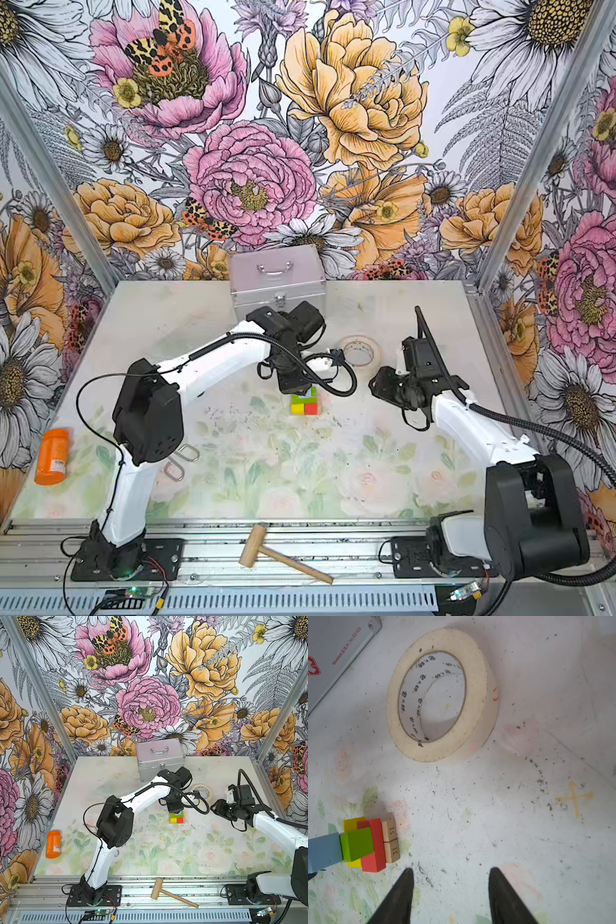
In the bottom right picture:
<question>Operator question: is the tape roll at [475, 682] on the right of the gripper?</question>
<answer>Yep</answer>
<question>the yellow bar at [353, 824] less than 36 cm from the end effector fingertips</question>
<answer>Yep</answer>
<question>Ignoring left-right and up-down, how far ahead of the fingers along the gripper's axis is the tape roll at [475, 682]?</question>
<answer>About 97 mm</answer>
